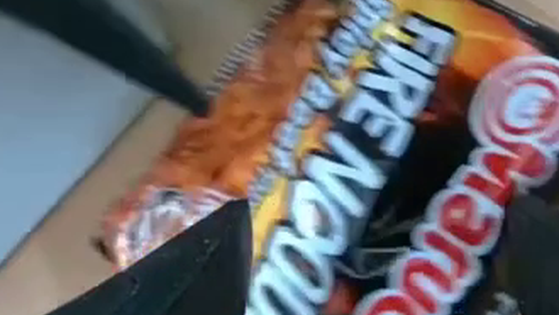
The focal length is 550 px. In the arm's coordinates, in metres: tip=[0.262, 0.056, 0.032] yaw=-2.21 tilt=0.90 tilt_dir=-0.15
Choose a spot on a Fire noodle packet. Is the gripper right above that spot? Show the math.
Fire noodle packet: at (409, 105)
Spot straight below the gripper: (402, 234)
Error right in the picture: about 0.004 m
Error up in the picture: about 0.028 m
Picture right, in the arm's axes = (cos(yaw), sin(yaw)) = (cos(-2.21), sin(-2.21)) = (-0.597, -0.803)
Picture up, in the arm's axes = (-sin(yaw), cos(yaw)) = (0.803, -0.597)
Move = error right * picture right + error up * picture up = 0.004 * (-0.597, -0.803) + 0.028 * (0.803, -0.597) = (0.020, -0.020) m
Target = tip + move = (0.262, 0.056) + (0.020, -0.020) = (0.282, 0.036) m
Distance to move = sqrt(0.020^2 + (-0.020)^2) = 0.028 m
Lined up (within 0.02 m)? 0.028 >= 0.02, so no
